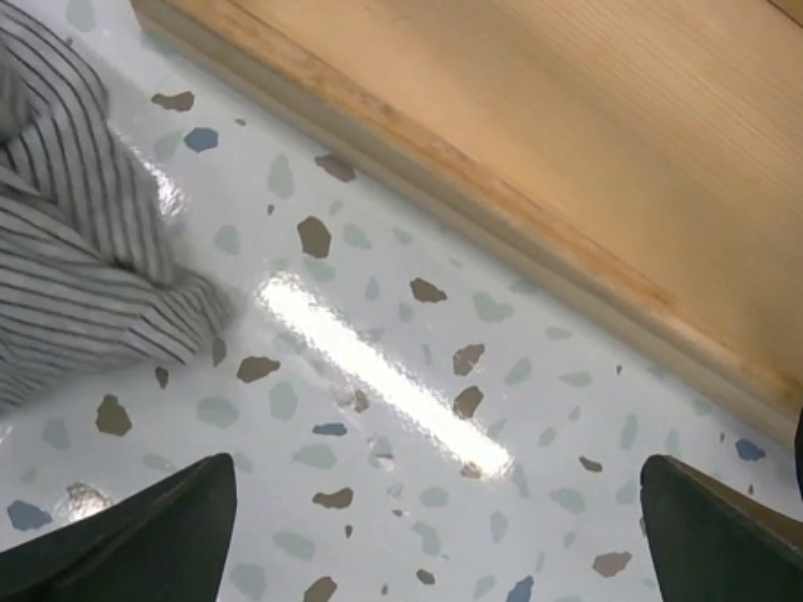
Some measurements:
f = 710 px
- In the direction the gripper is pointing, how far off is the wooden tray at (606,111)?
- ~10.9 in
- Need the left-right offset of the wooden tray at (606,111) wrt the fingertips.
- right 3.5 in
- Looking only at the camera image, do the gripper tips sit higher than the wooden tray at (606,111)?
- no
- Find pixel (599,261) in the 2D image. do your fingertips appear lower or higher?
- lower
